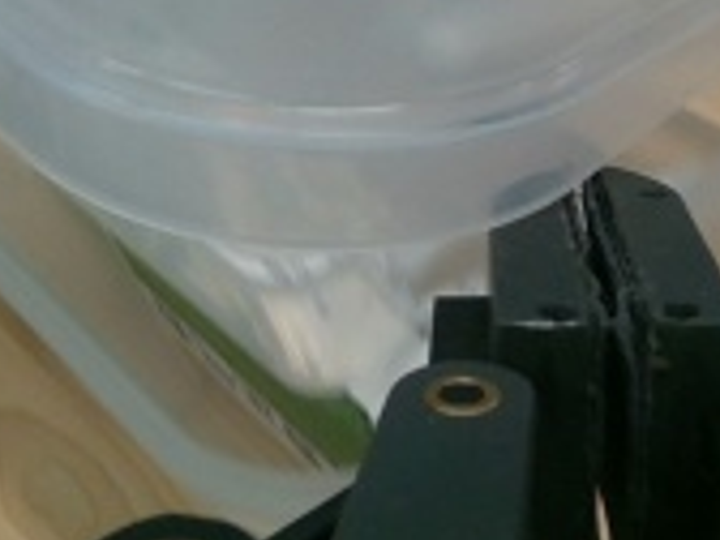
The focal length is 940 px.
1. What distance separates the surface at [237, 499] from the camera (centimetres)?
It's roughly 23.3 cm from the lens.
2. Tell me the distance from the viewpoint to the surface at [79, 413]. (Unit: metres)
I'd estimate 0.254 m.
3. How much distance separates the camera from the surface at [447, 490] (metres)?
It's 0.062 m away.
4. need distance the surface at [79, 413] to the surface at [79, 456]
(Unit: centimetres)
~1.2 cm
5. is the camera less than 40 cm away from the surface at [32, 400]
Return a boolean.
True
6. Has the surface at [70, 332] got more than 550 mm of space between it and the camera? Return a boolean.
False
